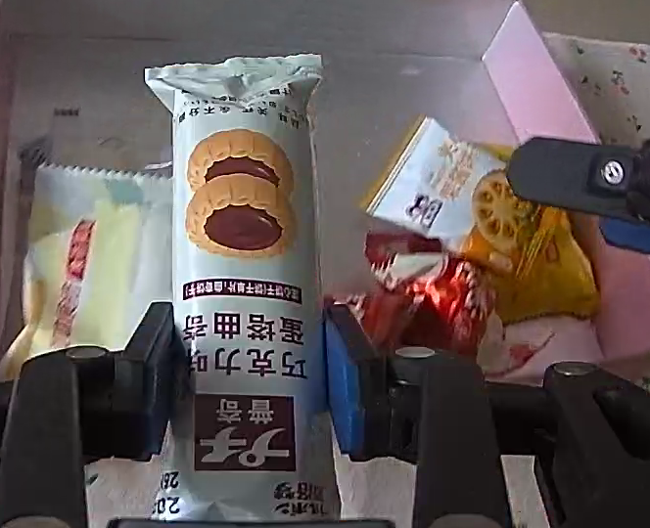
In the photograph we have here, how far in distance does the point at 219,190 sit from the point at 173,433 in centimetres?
5.0

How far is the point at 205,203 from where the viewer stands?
0.146 metres

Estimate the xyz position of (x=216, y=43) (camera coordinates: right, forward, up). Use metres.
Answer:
(-0.049, 0.318, 0.100)

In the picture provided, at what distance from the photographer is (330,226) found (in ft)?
0.951

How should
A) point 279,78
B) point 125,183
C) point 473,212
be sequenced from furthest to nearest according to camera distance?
point 473,212
point 125,183
point 279,78

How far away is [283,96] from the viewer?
0.161 metres

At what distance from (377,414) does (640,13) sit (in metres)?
1.164

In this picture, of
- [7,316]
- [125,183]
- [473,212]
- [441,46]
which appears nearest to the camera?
[7,316]

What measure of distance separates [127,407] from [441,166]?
0.678 feet

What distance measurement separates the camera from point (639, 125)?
383 mm

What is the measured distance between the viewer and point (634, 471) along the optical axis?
7.2 cm

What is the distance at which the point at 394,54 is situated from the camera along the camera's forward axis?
0.350 m

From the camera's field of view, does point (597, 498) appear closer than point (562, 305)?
Yes

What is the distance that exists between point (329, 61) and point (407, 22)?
0.141ft

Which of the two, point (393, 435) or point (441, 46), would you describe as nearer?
point (393, 435)

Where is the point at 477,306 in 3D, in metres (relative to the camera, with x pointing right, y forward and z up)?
(0.053, 0.249, -0.015)

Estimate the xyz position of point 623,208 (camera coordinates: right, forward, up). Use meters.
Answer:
(0.067, 0.154, 0.011)

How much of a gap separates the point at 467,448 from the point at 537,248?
0.686 feet

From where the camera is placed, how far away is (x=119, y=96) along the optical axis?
0.288 metres

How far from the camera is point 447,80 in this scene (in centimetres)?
35.2

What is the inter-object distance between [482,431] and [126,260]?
14.8 cm

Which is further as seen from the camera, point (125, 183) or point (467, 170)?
point (467, 170)

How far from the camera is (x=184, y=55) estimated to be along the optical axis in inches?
12.23
